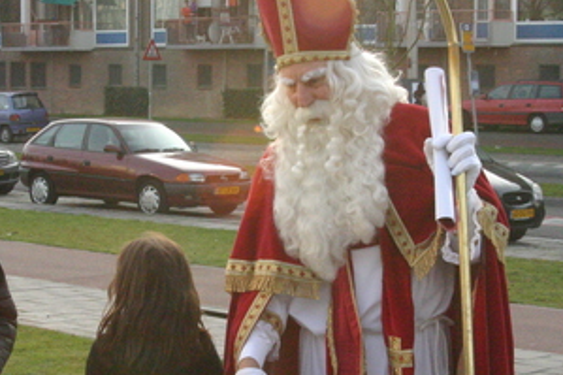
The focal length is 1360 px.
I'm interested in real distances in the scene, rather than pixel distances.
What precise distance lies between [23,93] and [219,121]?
8.68 meters

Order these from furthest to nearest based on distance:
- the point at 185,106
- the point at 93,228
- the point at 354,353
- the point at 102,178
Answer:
the point at 185,106
the point at 102,178
the point at 93,228
the point at 354,353

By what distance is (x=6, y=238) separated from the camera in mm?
17584

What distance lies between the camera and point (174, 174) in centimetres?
2140

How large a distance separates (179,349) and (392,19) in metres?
17.5

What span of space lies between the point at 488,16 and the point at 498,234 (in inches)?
1772

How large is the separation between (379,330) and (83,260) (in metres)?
12.1

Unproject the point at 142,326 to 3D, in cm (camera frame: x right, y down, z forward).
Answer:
(-44, 44, 430)

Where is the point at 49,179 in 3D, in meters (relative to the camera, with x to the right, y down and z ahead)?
(-3.97, -0.13, 23.21)

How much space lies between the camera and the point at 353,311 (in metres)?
3.89

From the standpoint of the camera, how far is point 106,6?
58.8m

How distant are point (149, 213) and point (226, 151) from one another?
14.8 meters

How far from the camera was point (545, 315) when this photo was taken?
41.4 feet

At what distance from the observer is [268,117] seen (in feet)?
14.1

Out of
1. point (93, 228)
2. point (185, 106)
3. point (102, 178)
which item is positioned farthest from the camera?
point (185, 106)

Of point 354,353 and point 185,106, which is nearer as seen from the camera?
point 354,353

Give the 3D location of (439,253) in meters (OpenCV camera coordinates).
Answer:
(0.45, 0.19, 3.92)

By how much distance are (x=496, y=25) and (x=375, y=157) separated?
4467 cm

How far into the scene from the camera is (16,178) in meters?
25.5

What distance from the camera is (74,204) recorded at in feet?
78.0

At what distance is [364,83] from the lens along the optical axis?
13.5 feet

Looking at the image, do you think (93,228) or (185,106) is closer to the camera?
(93,228)

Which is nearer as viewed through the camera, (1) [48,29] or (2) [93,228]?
(2) [93,228]
